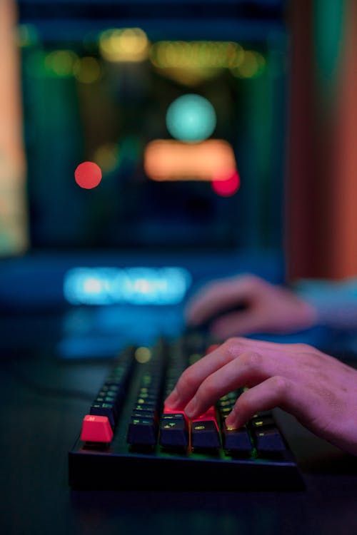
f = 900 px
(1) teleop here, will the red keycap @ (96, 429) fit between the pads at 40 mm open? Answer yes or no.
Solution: yes
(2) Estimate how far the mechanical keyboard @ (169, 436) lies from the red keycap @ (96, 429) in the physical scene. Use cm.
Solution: 4.4 cm
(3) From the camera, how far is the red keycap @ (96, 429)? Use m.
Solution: 0.529 m
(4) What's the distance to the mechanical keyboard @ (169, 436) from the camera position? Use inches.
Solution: 20.4 in
